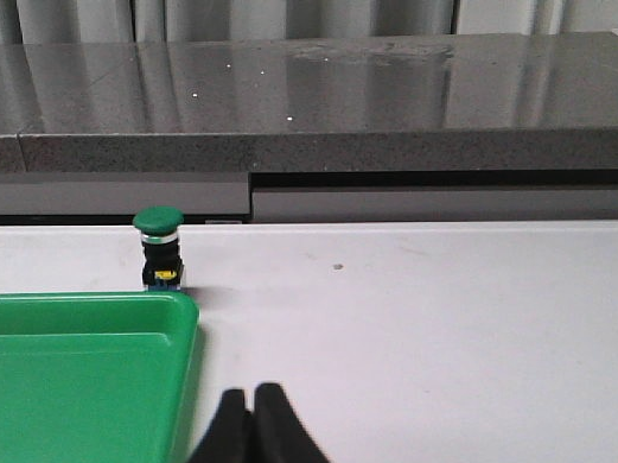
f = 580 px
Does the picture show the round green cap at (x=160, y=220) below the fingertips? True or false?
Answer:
false
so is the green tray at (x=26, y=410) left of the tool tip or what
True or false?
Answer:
true
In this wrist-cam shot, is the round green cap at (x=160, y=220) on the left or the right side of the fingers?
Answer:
left
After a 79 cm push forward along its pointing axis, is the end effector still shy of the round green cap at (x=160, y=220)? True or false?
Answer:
false
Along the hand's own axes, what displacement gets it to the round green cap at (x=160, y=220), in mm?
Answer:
left: 71, down: 48 and forward: 328
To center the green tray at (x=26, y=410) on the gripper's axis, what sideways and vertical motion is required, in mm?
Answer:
left: 145 and down: 143
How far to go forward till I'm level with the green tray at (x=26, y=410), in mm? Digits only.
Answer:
221
